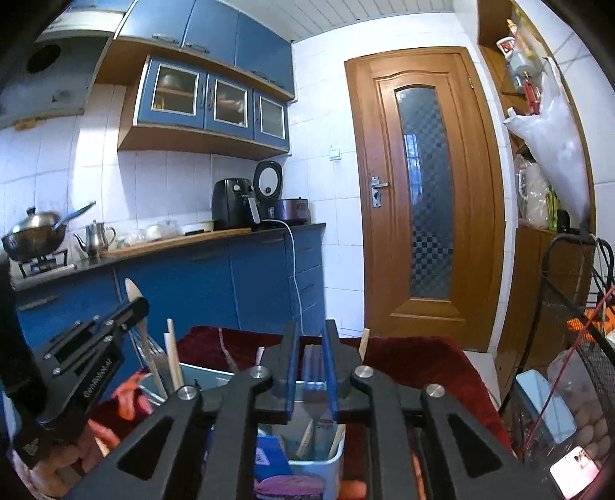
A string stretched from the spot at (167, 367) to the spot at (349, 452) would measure 21.9 cm.
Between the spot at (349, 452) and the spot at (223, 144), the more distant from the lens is the spot at (223, 144).
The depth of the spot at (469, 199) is 102.4 cm.
